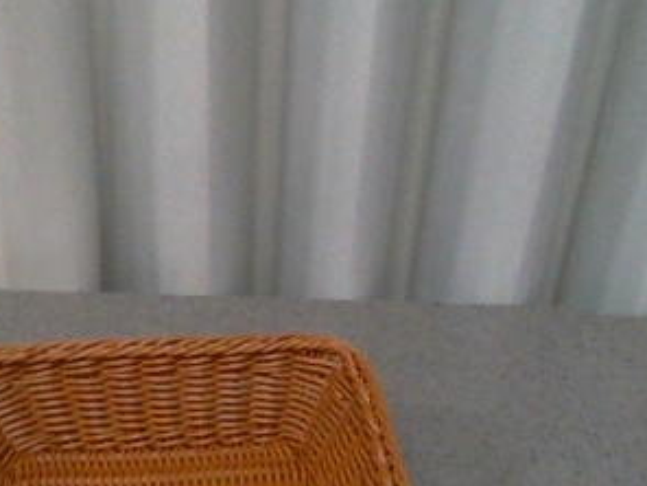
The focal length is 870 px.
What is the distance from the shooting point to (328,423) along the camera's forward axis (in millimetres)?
497

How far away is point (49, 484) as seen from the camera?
469 mm

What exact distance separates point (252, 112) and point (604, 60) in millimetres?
262

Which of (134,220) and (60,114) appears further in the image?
(134,220)

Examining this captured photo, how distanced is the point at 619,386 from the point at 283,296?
0.26 metres

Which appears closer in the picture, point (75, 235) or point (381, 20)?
point (381, 20)

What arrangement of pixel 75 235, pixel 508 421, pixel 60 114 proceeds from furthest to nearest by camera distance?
pixel 75 235 > pixel 60 114 > pixel 508 421

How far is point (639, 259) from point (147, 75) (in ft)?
1.35

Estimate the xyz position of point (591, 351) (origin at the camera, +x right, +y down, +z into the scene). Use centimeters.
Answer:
(19.8, 8.2, 67.4)

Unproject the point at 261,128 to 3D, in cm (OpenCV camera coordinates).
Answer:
(-4.9, -8.8, 68.2)

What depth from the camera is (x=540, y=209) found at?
0.70 meters

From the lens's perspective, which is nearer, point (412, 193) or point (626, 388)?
point (626, 388)

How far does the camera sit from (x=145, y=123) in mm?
654

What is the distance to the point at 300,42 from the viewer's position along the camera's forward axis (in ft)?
2.15

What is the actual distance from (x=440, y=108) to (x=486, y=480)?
0.974 ft

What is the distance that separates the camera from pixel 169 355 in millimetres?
499

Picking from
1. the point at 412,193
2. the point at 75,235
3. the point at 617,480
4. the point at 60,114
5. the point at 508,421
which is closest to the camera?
the point at 617,480

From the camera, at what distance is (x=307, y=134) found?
68.0 centimetres

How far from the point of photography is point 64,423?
49.7cm

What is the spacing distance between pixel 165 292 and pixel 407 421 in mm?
246

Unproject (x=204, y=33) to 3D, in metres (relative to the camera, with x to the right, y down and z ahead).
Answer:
(-0.084, -0.145, 0.613)

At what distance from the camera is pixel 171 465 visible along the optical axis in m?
0.49

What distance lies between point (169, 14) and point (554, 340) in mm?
373
